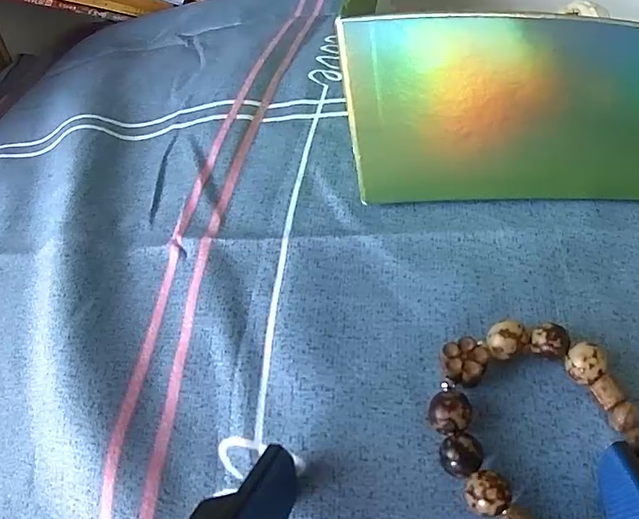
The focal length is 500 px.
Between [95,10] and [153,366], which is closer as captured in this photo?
[153,366]

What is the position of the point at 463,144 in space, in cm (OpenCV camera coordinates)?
(4.5, -3.8, 15.2)

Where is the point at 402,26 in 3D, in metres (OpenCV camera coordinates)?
(0.019, -0.065, 0.125)

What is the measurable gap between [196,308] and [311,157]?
8.3cm

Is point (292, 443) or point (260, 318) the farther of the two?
point (260, 318)

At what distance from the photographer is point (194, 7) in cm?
38.6

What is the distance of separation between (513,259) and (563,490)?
0.252ft

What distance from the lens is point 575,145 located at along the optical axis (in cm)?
14.4

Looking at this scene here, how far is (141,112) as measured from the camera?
0.280 metres

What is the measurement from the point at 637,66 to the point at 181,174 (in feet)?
0.620

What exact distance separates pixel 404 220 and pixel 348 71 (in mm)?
59

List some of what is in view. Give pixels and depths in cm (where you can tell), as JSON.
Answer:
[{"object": "brown bead bracelet", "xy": [526, 432]}, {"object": "box", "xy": [606, 135], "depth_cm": 13.8}]

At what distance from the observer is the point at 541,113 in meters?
0.137

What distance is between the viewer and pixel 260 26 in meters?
0.331

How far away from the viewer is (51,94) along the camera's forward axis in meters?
0.361

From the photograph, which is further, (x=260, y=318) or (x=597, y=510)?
(x=260, y=318)

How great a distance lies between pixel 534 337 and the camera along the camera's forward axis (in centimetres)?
12.5

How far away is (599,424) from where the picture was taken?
0.110 m
